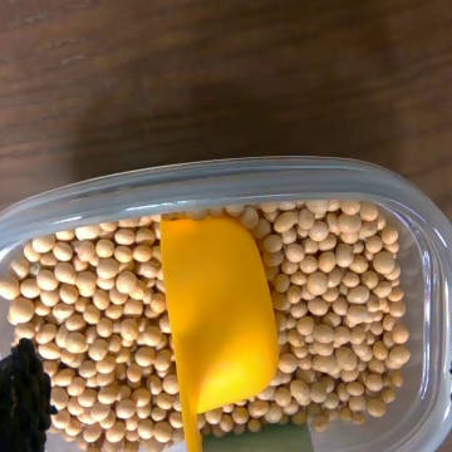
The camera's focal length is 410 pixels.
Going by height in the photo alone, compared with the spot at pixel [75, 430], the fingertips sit higher.
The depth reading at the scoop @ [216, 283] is 0.13 meters.
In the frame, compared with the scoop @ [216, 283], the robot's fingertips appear lower.
